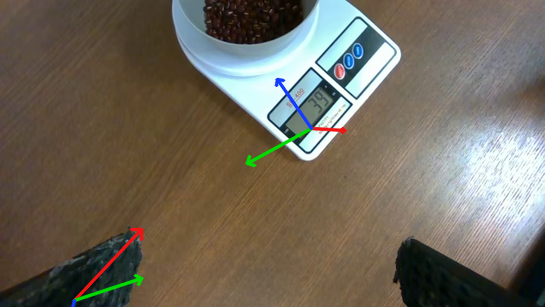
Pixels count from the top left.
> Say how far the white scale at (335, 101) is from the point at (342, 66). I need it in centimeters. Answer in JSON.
{"estimate_cm": 3.6}
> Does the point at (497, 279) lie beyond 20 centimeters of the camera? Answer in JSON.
{"estimate": true}
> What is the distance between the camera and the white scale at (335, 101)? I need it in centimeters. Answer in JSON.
{"estimate_cm": 27.4}
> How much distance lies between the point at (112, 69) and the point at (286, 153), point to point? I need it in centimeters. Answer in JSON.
{"estimate_cm": 21.5}
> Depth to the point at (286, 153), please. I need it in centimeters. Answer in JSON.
{"estimate_cm": 28.5}
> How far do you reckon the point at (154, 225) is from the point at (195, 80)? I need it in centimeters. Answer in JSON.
{"estimate_cm": 15.8}
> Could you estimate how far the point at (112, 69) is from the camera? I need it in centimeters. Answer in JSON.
{"estimate_cm": 30.5}
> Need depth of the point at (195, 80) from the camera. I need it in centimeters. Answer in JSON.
{"estimate_cm": 30.0}
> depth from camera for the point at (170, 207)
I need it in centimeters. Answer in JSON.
{"estimate_cm": 28.0}
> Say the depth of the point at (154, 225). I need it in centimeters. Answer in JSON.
{"estimate_cm": 27.8}
